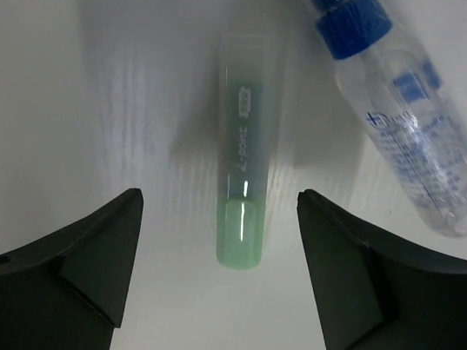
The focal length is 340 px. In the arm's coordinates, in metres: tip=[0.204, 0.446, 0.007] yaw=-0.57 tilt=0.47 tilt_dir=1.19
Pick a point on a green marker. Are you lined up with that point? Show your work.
Green marker: at (247, 54)
Going straight down, the gripper lands at: (221, 182)
Error right in the picture ≈ 0.011 m
Error up in the picture ≈ 0.057 m
Picture right, in the arm's axes = (cos(yaw), sin(yaw)) = (cos(-0.57), sin(-0.57)) = (0.842, -0.540)
Picture up, in the arm's axes = (-sin(yaw), cos(yaw)) = (0.540, 0.842)
Move = error right × picture right + error up × picture up = 0.011 × (0.842, -0.540) + 0.057 × (0.540, 0.842) = (0.040, 0.042) m
New position = tip + move = (0.204, 0.446) + (0.040, 0.042) = (0.244, 0.488) m
Length of the move = √(0.040² + 0.042²) = 0.058 m
Lined up (within 0.02 m)? 0.058 ≥ 0.02, so no
